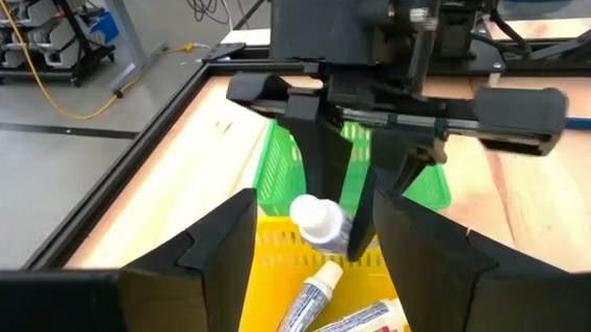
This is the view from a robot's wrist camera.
Operator: Is the cap at pixel (329,275) located at the right of the gripper, in this picture?
Robot: Yes
Operator: Does the TCP fall short of the small white toothpaste tube at pixel (312,299) after 0.06 m along its heading?
Robot: Yes
Operator: How far does the cap at pixel (329,275) lie from the point of view of this shot (m)?
Robot: 0.246 m
Operator: In the gripper's frame, what's the up/down move from the current aim to the cap at pixel (329,275) (m)?
Robot: 0.117 m down
Operator: How far should the fingers shift up or down, in the wrist frame, to be in line with the small white toothpaste tube at pixel (312,299) (m)?
Robot: 0.122 m down
